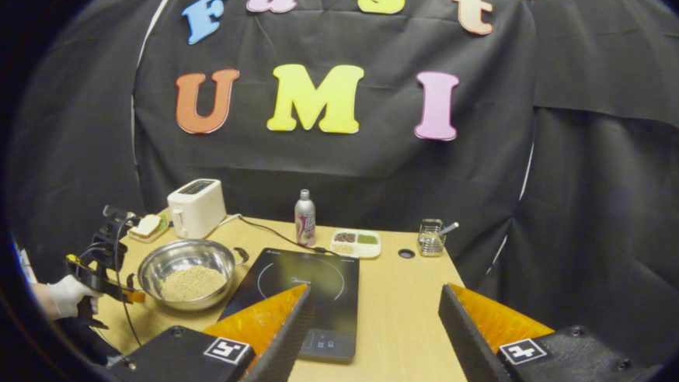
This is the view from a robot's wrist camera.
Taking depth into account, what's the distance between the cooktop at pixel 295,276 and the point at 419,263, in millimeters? Best guess: 361 millimeters.
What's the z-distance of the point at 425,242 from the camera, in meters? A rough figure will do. Looks like 0.71 meters.
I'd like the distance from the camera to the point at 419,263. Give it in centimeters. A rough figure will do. 67 centimeters or so.
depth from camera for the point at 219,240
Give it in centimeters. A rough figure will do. The camera is 74 centimeters from the point at 219,240.
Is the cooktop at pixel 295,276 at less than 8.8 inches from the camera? No
